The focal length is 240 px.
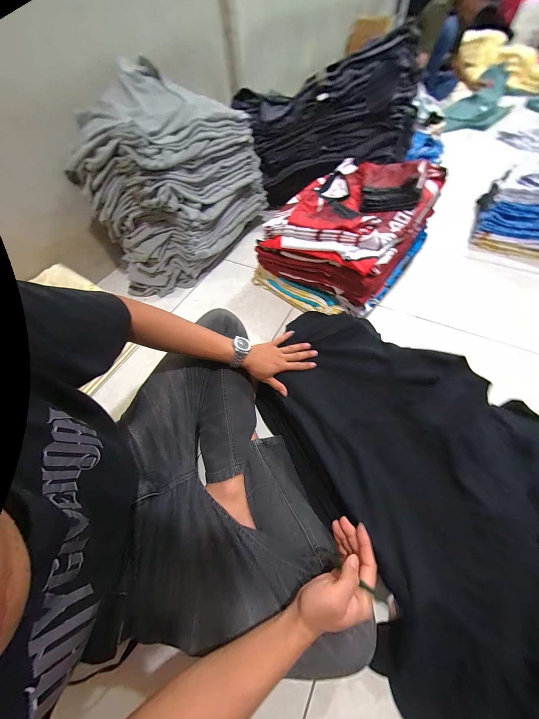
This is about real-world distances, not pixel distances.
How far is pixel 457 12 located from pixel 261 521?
7.435 ft

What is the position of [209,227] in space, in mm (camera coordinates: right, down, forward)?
(-212, -469, 853)

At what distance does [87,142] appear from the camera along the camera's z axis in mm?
623

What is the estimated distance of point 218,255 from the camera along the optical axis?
3.179 ft

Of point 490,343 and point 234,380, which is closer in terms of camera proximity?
point 234,380

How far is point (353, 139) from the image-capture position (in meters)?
0.87

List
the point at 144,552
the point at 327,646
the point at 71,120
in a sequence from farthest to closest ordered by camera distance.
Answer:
the point at 71,120
the point at 144,552
the point at 327,646

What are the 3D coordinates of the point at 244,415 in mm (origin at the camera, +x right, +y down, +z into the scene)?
(-59, 132, 570)

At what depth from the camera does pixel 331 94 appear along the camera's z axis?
0.76 m

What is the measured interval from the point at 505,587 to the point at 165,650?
57.2cm

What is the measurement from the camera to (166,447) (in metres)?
0.48

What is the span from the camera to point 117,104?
640mm

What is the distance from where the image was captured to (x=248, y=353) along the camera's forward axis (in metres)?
0.51

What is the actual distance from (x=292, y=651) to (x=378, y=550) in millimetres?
242

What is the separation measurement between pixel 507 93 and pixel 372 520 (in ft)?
8.57

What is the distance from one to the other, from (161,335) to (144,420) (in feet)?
0.62

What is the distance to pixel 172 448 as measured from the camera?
47.5cm

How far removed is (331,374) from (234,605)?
0.45 meters

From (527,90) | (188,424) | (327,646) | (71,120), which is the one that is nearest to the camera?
(327,646)

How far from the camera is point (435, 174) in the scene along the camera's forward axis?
2.352ft

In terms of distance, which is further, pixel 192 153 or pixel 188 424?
pixel 192 153

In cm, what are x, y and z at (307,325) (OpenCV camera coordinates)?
(10.0, -8.8, 62.9)

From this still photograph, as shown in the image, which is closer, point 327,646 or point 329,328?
point 327,646
